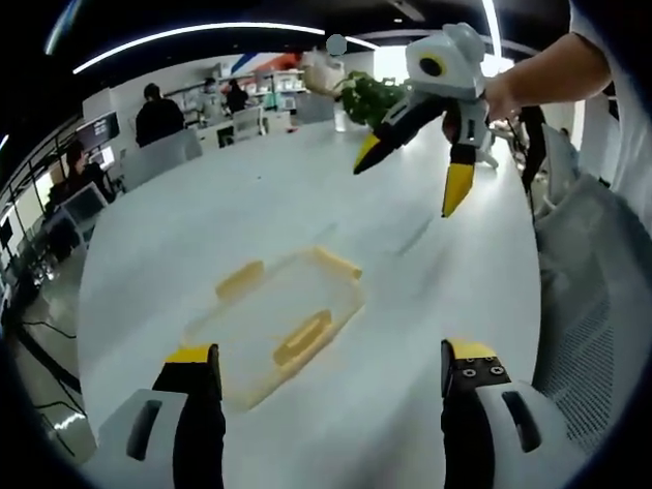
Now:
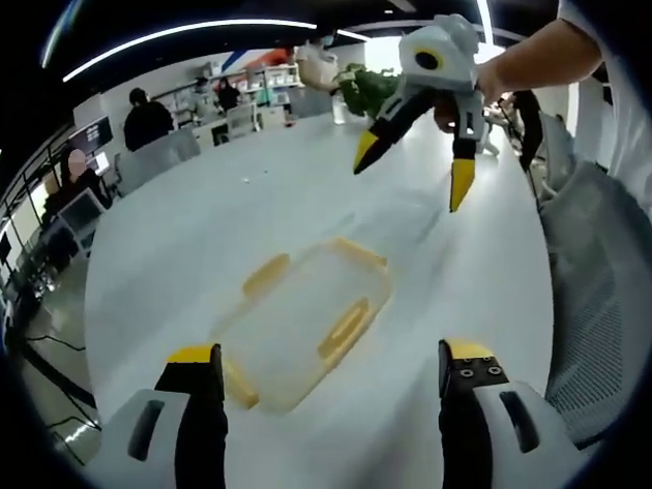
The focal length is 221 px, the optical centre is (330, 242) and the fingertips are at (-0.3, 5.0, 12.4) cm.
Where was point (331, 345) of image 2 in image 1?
[287, 354]
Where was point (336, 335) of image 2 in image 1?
[292, 344]
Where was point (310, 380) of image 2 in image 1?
[270, 384]
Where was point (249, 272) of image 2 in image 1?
[225, 276]
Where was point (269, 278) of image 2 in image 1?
[244, 283]
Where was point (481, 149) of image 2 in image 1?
[481, 158]
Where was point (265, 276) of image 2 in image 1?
[240, 281]
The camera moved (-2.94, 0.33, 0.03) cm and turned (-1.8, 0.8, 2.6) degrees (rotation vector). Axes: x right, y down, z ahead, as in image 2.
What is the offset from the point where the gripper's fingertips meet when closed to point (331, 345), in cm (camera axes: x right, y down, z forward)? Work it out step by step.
In image 1: (287, 354)
Lens distortion: too large to triangulate
Depth ≈ 14.9 cm
Right of the camera ≈ 0.1 cm
Down from the camera ≈ 7.6 cm
Offset = (right, down, depth) - fingertips = (0.1, 7.6, 14.9) - (-0.3, 5.0, 12.4) = (0.4, 2.6, 2.5) cm
If I closed now, would that point be between the fingertips? no
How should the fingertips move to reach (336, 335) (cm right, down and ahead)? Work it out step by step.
In image 1: (292, 344)
Lens distortion: too large to triangulate
Depth ≈ 15.0 cm
Right of the camera ≈ 0.5 cm
Down from the camera ≈ 6.7 cm
Offset = (right, down, depth) - fingertips = (0.5, 6.7, 15.0) - (-0.3, 5.0, 12.4) = (0.8, 1.7, 2.6) cm
If I closed now, would that point be between the fingertips? no
